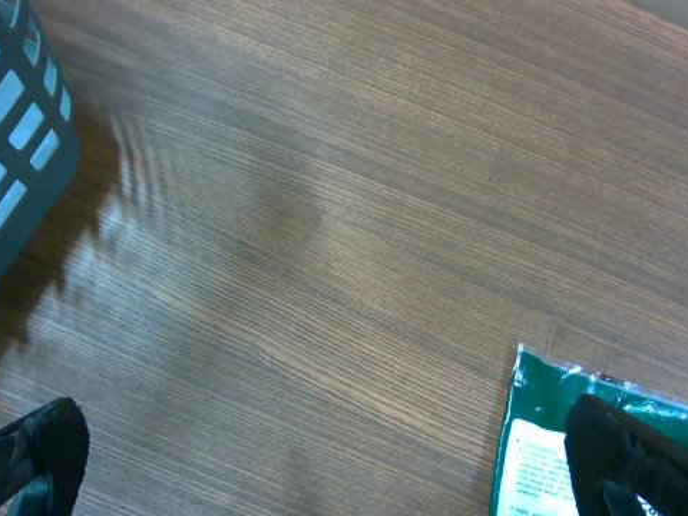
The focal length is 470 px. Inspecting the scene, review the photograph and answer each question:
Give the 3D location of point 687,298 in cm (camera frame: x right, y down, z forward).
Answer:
(22.7, 2.7, 31.2)

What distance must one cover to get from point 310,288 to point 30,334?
159 mm

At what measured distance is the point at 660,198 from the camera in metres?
0.331

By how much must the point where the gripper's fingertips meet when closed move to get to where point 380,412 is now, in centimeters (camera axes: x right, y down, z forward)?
(2.5, 5.4, 17.1)

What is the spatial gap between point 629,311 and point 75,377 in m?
0.338

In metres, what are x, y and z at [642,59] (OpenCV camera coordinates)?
(0.231, -0.154, 0.365)

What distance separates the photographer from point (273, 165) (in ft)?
0.983

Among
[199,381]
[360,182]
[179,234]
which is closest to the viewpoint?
[199,381]

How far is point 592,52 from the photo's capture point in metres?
0.360

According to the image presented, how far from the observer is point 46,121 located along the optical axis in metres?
0.223

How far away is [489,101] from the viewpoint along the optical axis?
1.101 feet

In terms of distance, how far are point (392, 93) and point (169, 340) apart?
21.9 centimetres

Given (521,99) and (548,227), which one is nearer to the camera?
(548,227)

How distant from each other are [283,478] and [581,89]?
33.7cm

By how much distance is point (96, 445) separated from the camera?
241 millimetres

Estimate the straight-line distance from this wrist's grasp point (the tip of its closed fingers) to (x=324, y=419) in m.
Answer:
0.175

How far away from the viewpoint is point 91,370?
25.1 cm

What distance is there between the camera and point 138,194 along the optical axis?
282 mm

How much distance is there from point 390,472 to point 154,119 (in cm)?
26.0

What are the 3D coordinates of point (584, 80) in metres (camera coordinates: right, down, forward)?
(0.179, -0.133, 0.352)

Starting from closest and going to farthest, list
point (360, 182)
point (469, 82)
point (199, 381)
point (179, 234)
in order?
point (199, 381) < point (179, 234) < point (360, 182) < point (469, 82)

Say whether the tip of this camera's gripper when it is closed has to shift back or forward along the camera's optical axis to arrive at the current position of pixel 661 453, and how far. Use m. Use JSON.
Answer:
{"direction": "back", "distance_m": 0.023}

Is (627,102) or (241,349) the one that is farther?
(627,102)

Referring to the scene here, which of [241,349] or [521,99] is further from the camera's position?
[521,99]

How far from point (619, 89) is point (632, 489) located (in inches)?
14.24

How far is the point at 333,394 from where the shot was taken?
265mm

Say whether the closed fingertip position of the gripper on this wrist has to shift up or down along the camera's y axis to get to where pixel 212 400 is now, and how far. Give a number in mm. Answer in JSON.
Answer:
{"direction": "down", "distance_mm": 45}
